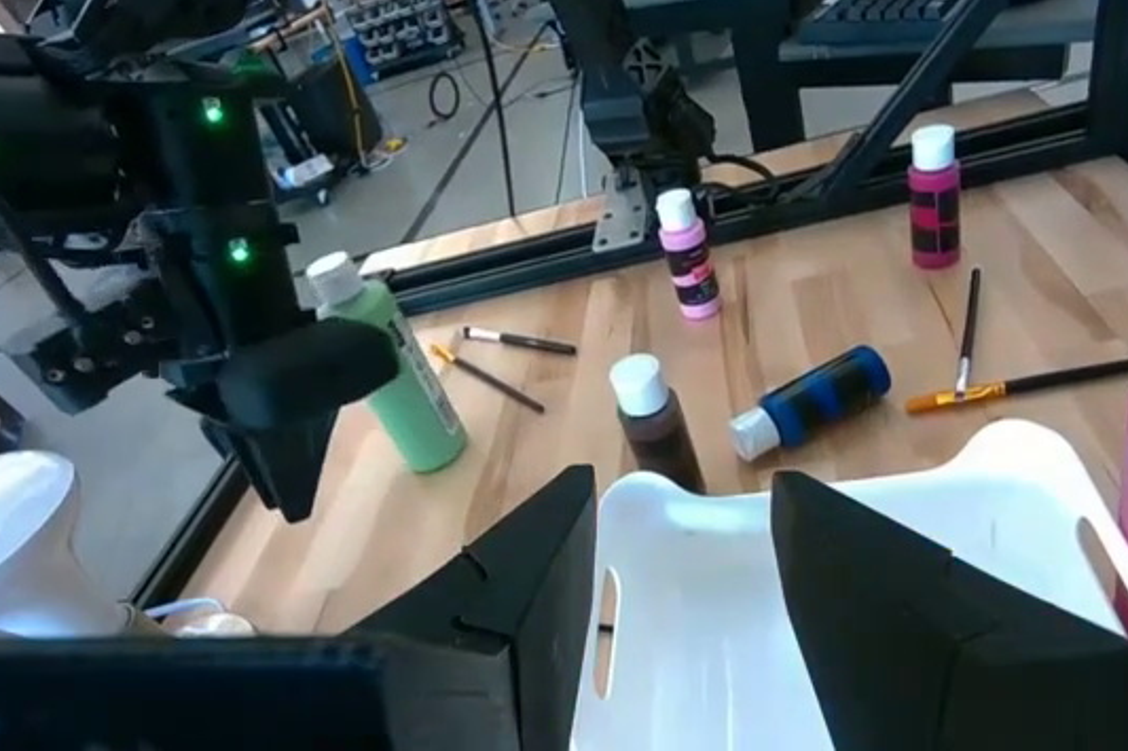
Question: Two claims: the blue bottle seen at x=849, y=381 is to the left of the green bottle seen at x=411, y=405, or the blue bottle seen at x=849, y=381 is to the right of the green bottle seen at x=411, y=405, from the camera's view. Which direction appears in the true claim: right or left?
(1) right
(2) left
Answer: 1

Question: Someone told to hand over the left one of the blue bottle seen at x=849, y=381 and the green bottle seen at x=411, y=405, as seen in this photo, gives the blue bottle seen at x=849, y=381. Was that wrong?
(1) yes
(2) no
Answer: 1

